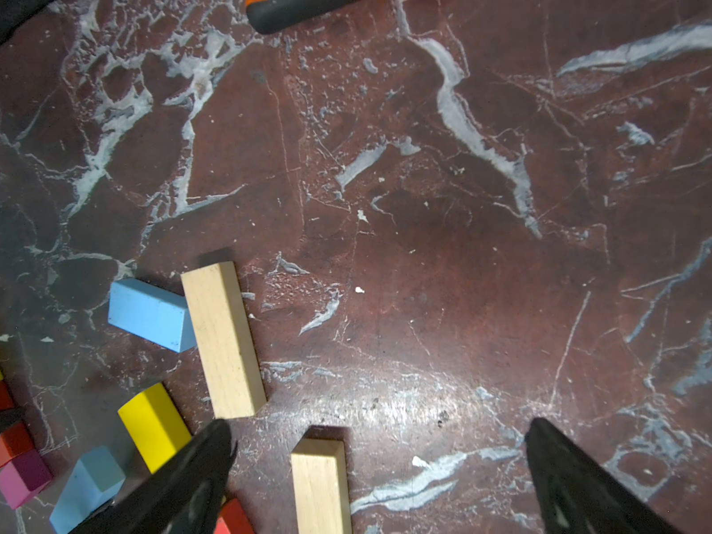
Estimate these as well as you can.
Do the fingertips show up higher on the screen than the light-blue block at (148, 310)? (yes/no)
No.
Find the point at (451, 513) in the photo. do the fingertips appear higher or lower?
In the photo, the fingertips appear higher than the point at (451, 513).
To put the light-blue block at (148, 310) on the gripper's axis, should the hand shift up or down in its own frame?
You'd move down.
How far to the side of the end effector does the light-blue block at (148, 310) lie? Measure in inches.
Maybe 5.9in left.
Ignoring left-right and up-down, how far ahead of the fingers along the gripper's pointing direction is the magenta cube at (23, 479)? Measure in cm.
The magenta cube at (23, 479) is 7.7cm ahead.
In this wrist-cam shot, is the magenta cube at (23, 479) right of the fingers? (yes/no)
No
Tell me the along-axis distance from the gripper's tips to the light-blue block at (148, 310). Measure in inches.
Roughly 3.9in.
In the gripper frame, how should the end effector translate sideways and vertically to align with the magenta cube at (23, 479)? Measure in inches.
Move the gripper 11.2in left and 6.5in down.
